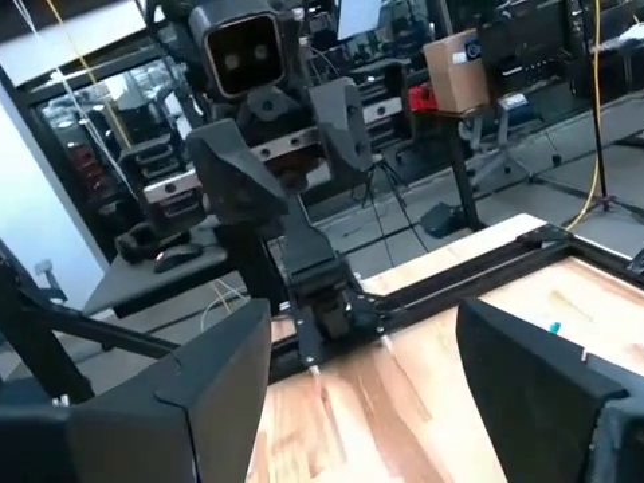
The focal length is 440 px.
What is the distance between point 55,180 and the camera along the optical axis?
321.8cm

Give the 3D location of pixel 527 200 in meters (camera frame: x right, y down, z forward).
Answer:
(1.339, -0.265, 2.802)

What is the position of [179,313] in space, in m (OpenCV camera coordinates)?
(-1.014, 0.511, 3.108)

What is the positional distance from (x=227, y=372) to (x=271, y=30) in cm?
23.2

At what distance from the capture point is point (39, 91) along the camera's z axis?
314.9 centimetres

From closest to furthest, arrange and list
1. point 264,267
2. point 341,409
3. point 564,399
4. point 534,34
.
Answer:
point 564,399 → point 341,409 → point 264,267 → point 534,34

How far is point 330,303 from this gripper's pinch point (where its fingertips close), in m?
0.50

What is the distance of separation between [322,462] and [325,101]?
1.259 ft

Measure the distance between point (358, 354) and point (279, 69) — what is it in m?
0.44

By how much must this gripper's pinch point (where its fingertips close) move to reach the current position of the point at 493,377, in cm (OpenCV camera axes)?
(2.2, 0.9, -2.3)

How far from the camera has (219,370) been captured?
0.229 feet

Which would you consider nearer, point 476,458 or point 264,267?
point 476,458

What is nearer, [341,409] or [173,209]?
[173,209]

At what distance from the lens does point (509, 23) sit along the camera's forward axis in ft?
6.33

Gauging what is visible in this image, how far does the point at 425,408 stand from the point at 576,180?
2.85 meters

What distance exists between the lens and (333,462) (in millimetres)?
460

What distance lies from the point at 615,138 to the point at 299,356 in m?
3.46

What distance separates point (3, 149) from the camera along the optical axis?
2.95 metres

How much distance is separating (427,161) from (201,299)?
215.0cm

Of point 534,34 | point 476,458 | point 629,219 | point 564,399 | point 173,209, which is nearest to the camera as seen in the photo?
point 564,399

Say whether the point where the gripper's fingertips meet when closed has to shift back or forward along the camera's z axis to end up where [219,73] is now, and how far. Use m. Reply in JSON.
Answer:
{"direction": "forward", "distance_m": 0.151}

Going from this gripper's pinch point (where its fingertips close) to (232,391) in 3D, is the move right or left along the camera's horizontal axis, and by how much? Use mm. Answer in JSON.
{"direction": "left", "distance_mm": 28}

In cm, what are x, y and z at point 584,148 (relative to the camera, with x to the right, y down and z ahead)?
(195.4, -69.4, 319.3)

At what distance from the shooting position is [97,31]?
3.07m

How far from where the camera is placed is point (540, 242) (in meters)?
0.67

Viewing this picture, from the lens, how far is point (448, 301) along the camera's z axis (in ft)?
2.09

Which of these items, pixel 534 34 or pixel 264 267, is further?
pixel 534 34
